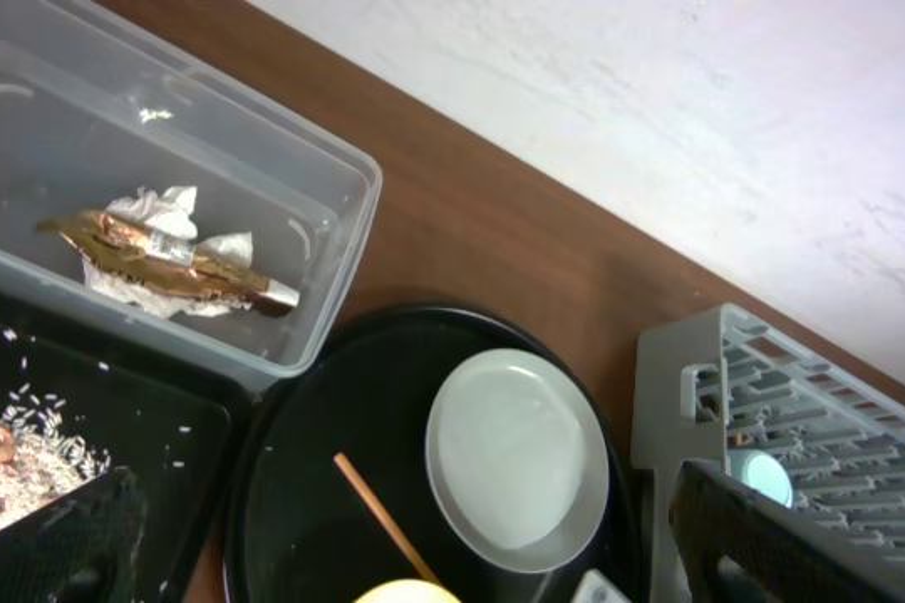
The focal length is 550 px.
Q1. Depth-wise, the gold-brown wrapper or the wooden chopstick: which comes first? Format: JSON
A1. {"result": "gold-brown wrapper"}

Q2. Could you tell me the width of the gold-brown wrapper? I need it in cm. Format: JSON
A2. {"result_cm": 3.9}

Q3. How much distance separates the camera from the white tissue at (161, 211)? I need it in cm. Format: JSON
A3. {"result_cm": 38.2}

